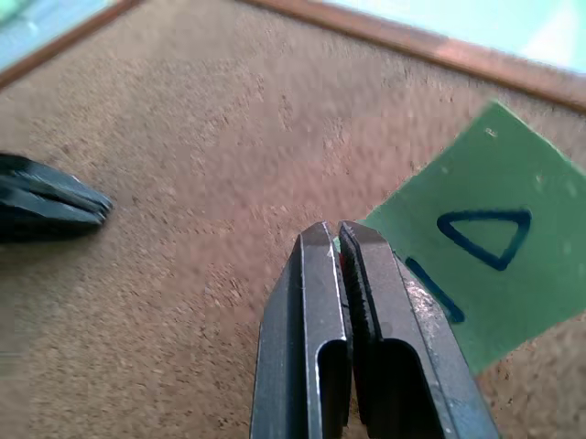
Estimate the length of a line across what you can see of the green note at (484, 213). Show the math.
Real size ≈ 5.2 cm
Edge pixels: (440, 154), (563, 320)
Size in pixels = √((563 - 440)² + (320 - 154)²) = 207 px
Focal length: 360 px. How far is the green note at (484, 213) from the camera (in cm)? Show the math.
Distance from the camera = focal length × real size / size in pixels = 360 × 5.2 / 207 = 9.0 cm
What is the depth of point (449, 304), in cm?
9.8
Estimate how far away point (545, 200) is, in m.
0.087
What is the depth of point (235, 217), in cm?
14.1
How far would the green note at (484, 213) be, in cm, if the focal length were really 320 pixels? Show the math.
Distance from the camera = focal length × real size / size in pixels = 320 × 5.2 / 207 = 8.0 cm
